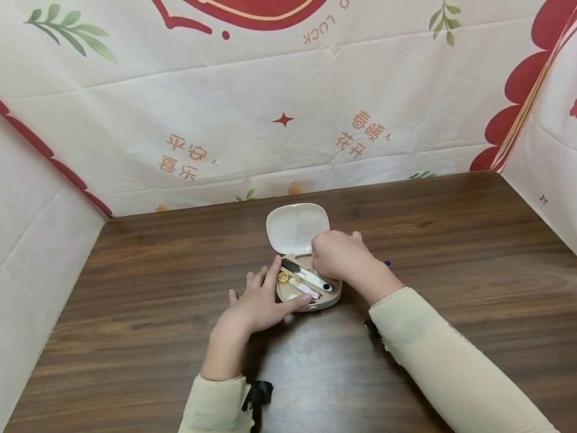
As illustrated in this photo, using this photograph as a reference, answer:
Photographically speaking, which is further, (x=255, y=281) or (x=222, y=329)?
(x=255, y=281)

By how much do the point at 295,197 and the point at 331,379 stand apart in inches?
17.47

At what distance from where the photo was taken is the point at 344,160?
65.8 cm

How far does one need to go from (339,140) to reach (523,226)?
16.86 inches

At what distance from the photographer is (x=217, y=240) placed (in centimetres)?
65.6

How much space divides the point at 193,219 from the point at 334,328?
0.441 metres

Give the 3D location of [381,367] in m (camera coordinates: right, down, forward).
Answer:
(0.144, 0.259, 0.435)

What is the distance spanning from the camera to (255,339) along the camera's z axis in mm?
500

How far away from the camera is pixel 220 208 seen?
0.735 metres

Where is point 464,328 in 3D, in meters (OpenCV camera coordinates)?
(0.285, 0.201, 0.455)

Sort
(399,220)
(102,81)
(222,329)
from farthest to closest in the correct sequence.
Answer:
(399,220) → (102,81) → (222,329)

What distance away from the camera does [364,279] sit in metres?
0.377

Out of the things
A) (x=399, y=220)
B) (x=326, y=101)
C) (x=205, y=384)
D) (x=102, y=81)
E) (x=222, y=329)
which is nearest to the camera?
(x=205, y=384)

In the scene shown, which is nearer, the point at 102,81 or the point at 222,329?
the point at 222,329

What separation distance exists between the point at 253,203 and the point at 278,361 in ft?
1.327

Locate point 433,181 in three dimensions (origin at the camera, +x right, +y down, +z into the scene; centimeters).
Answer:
(36.1, -9.7, 70.1)

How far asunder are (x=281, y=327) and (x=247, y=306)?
11.3 cm

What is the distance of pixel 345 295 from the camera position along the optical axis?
1.690 feet

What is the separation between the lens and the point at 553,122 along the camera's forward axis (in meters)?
0.491

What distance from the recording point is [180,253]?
2.101ft

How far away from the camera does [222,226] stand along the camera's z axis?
684 mm

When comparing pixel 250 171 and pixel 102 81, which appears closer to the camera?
pixel 102 81

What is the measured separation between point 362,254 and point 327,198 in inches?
12.73
